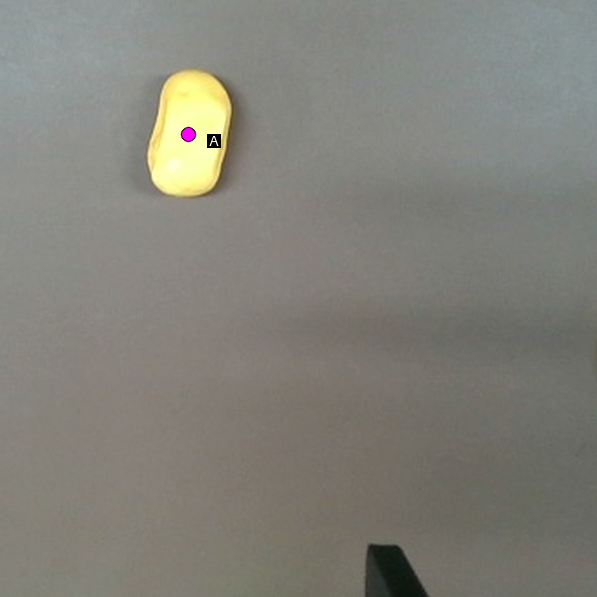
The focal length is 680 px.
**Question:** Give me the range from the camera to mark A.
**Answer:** about 0.499 m

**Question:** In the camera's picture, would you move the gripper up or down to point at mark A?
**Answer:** up

